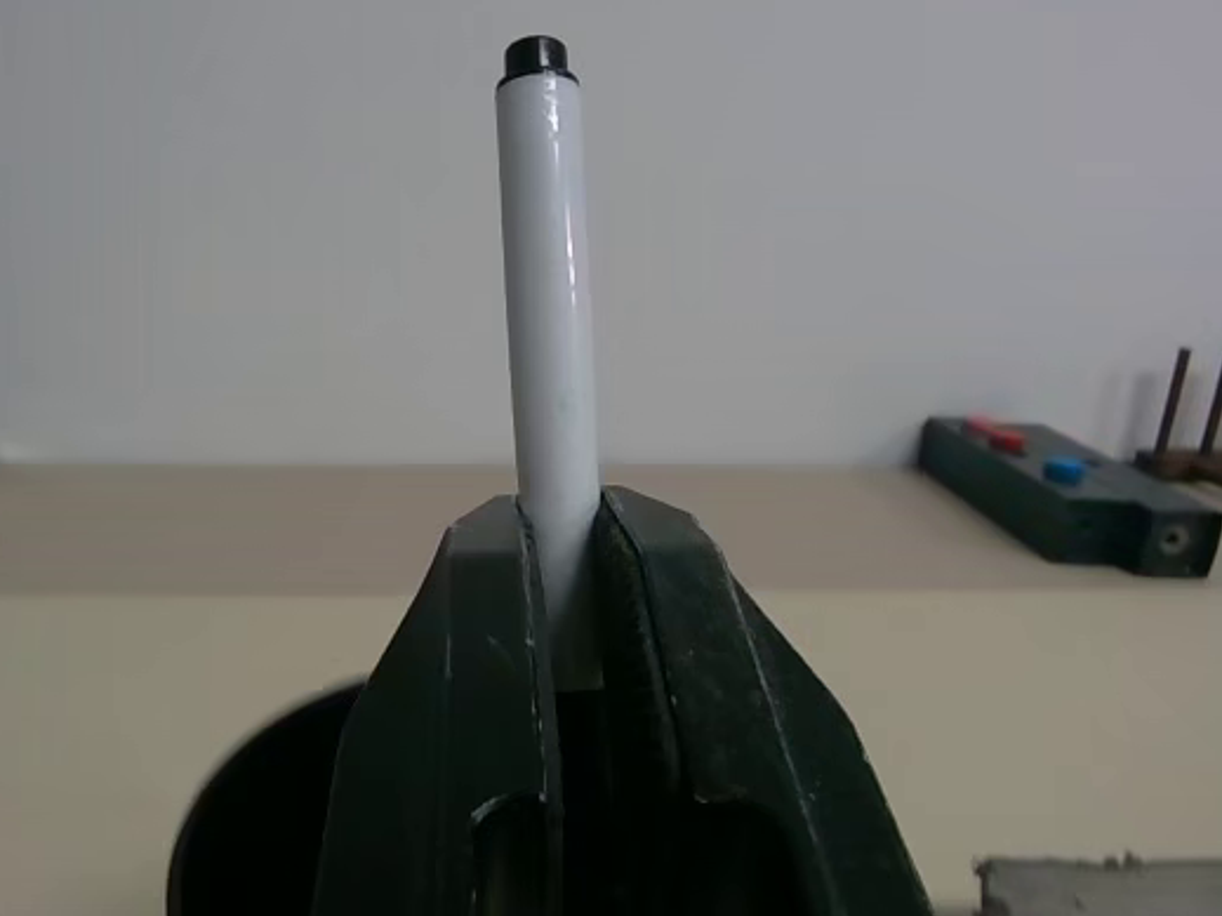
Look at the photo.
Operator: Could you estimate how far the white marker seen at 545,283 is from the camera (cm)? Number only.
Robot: 9.3
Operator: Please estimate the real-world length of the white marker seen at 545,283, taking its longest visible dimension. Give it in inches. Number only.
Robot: 2.3
